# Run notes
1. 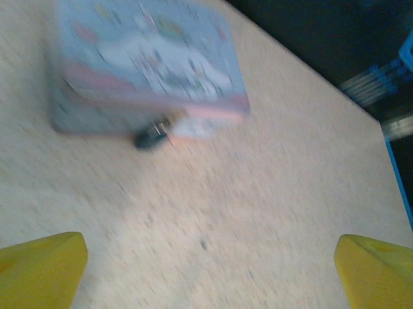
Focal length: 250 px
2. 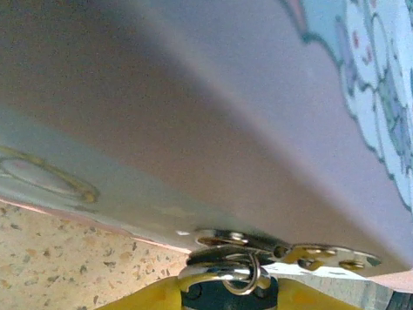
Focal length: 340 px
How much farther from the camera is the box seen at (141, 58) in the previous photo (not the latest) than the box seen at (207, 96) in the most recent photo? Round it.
16 centimeters

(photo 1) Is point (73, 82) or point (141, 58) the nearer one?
point (73, 82)

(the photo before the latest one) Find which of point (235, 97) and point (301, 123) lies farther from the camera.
point (301, 123)

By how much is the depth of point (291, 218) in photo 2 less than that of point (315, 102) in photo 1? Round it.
49 centimeters

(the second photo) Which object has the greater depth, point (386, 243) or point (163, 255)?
point (163, 255)

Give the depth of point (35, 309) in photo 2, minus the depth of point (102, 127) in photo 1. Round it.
-13 centimeters

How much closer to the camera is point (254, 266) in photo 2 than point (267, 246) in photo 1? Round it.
24 centimeters

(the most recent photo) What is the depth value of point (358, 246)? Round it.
approximately 7 centimeters

